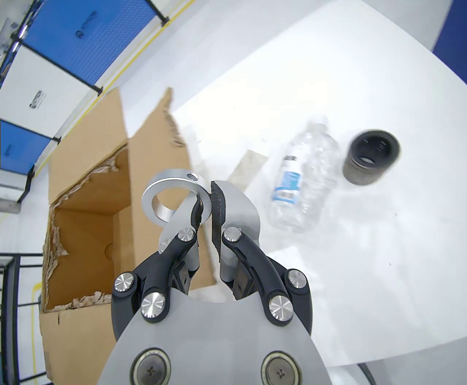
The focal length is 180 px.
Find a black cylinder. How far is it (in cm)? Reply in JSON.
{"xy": [371, 156], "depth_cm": 21.5}
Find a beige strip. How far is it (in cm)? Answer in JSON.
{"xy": [249, 166], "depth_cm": 34.6}
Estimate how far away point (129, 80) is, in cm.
228.4
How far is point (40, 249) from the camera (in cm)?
239.8
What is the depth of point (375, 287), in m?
0.210
